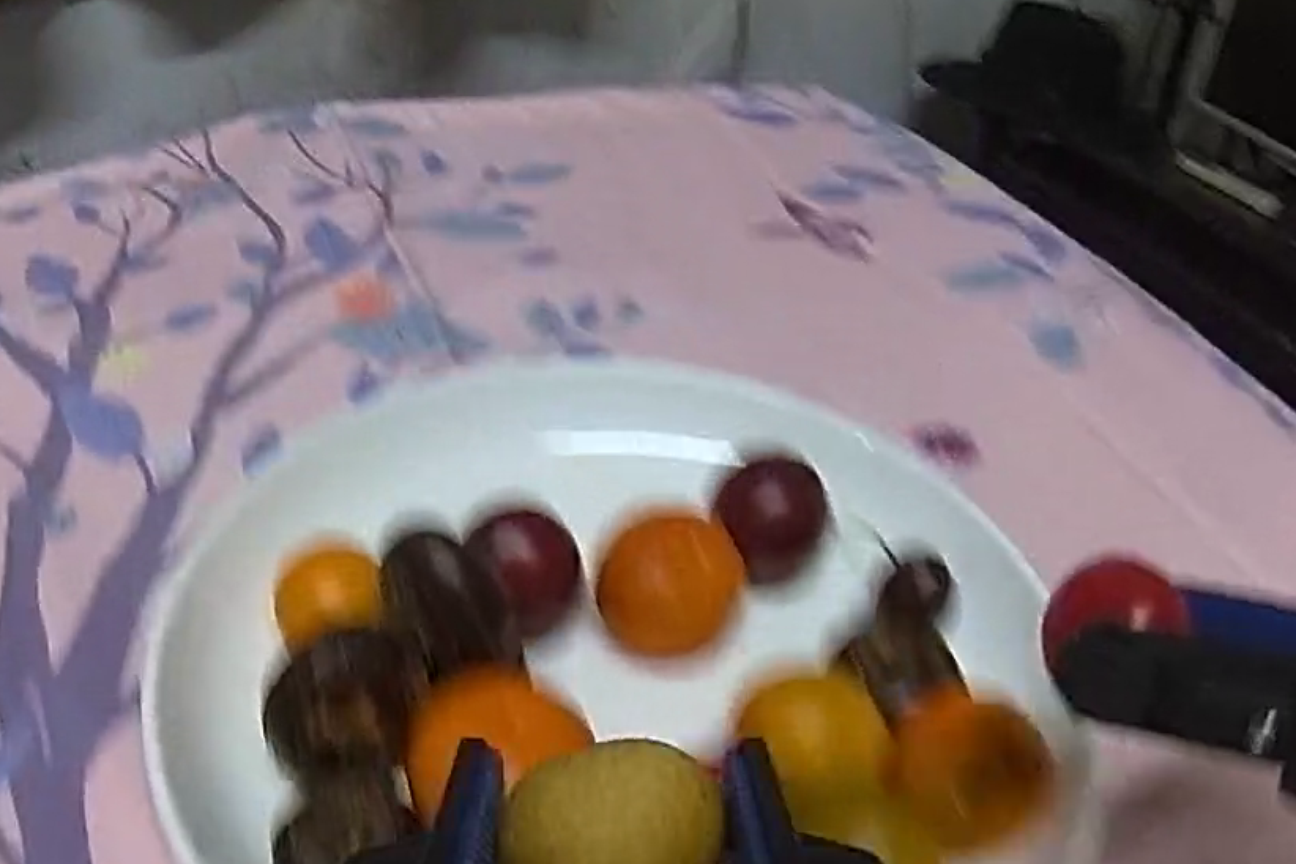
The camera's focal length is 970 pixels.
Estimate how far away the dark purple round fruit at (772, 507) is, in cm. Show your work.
Actual span ≈ 3.6 cm
Endpoints: (746, 461), (805, 565)
Span in the image = sqrt((805 - 746)^2 + (565 - 461)^2) = 120 px
Depth = focal length * actual span / span in the image = 970 * 3.6 / 120 = 29.1 cm
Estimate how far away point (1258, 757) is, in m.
0.122
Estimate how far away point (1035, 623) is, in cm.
27.4
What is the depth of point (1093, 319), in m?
0.456
